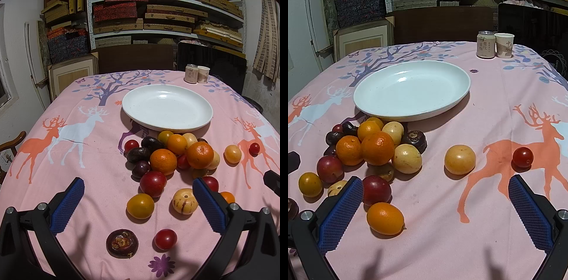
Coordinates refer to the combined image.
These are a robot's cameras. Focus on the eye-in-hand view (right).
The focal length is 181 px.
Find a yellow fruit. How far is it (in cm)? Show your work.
Location: (459, 159)
Endpoints: (444, 160), (476, 160)
Apparent size = 476 - 444 = 32 px
Actual size ≈ 4.1 cm
Depth = focal length · actual size / apparent size = 181 · 4.1 / 32 = 23.2 cm
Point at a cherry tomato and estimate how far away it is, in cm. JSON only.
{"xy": [522, 157], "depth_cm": 22.2}
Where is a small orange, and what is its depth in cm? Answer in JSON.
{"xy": [385, 218], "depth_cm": 16.2}
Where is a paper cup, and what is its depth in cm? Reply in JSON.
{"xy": [504, 44], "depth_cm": 54.3}
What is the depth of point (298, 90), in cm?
118.4
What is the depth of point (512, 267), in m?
0.129
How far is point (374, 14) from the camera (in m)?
1.368
